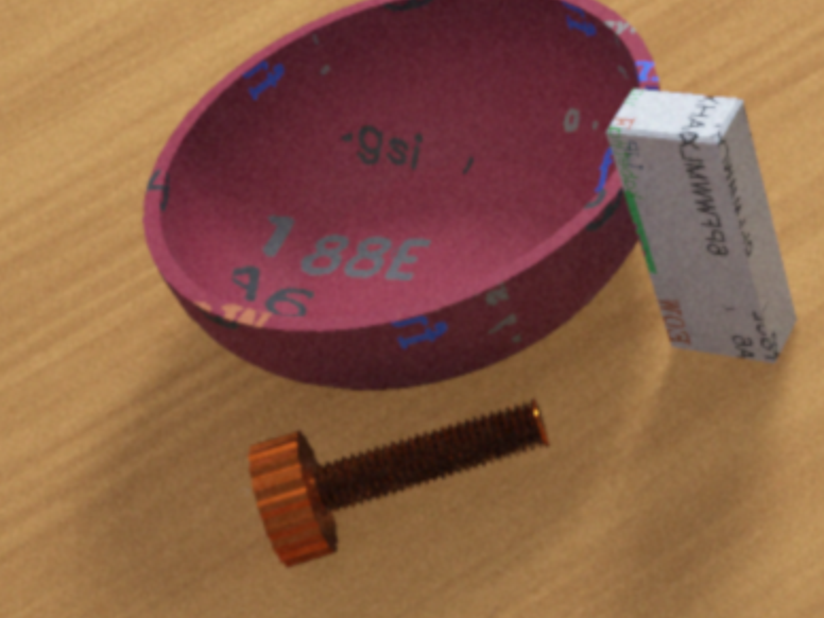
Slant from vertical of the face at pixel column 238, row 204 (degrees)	34 deg
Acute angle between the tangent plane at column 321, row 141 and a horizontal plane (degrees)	53 deg
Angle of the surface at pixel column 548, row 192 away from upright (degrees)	90 deg
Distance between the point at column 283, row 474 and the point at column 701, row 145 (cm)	10 cm
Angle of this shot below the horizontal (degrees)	40 deg
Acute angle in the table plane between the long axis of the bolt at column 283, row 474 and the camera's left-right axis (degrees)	7 deg
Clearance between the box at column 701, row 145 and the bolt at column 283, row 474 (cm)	3 cm
